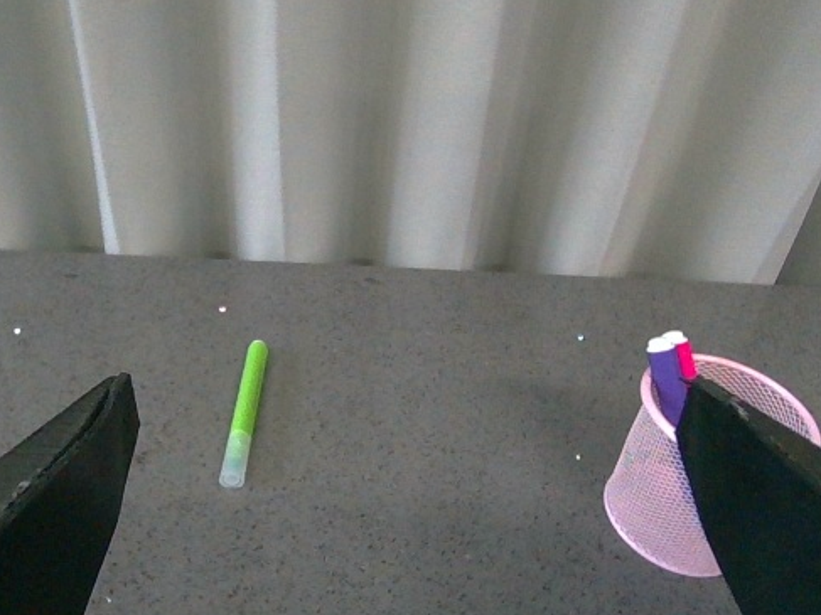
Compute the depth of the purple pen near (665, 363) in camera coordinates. ~36 cm.
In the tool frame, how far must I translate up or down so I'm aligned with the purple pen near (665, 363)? Down by 16 cm.
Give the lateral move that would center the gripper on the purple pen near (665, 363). Right by 16 cm.
